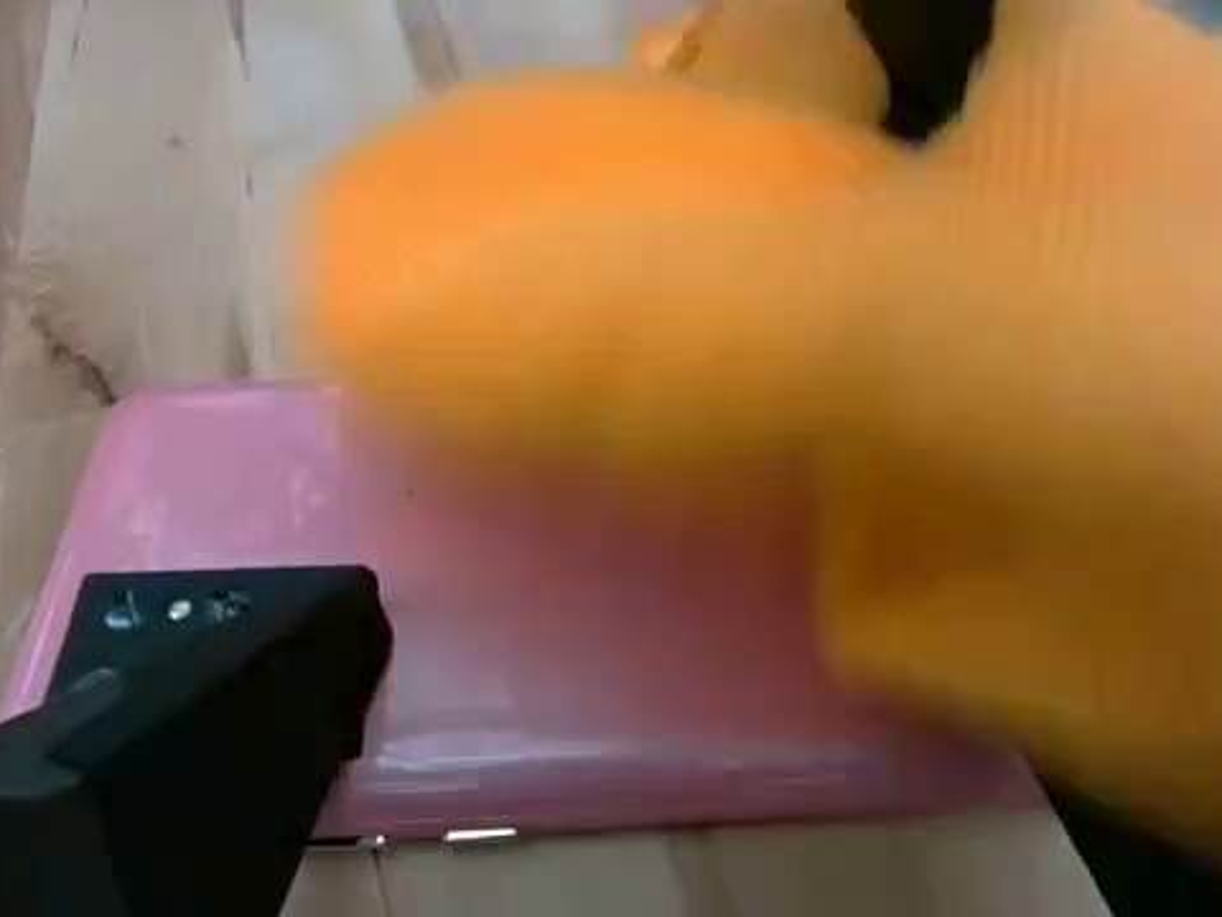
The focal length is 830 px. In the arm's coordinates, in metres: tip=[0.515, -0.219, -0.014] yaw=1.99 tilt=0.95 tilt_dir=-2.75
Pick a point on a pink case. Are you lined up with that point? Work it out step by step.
Pink case: at (609, 699)
Going straight down, the gripper lands at: (683, 610)
Error right in the picture ≈ -0.010 m
Error up in the picture ≈ -0.012 m
Picture right, in the arm's axes = (cos(yaw), sin(yaw)) = (cos(1.99), sin(1.99)) = (-0.407, 0.913)
Picture up, in the arm's axes = (-sin(yaw), cos(yaw)) = (-0.913, -0.407)
Move = error right × picture right + error up × picture up = -0.010 × (-0.407, 0.913) + (-0.012) × (-0.913, -0.407) = (0.015, -0.004) m
Target = tip + move = (0.515, -0.219) + (0.015, -0.004) = (0.530, -0.223) m
Length of the move = √(0.015² + (-0.004)²) = 0.016 m
Lined up (within 0.02 m)? 0.016 < 0.02, so yes
